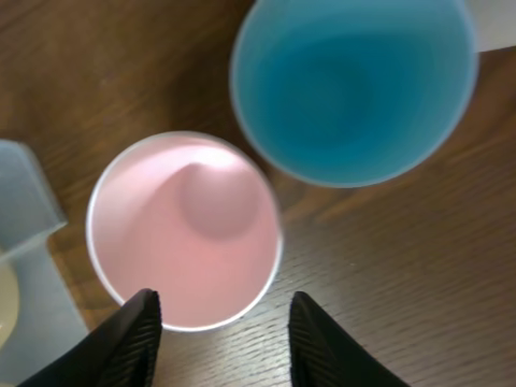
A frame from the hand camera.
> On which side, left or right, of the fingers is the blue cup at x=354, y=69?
Right, as far as I can tell.
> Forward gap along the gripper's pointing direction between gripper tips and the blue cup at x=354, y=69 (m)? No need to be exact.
Approximately 0.12 metres.
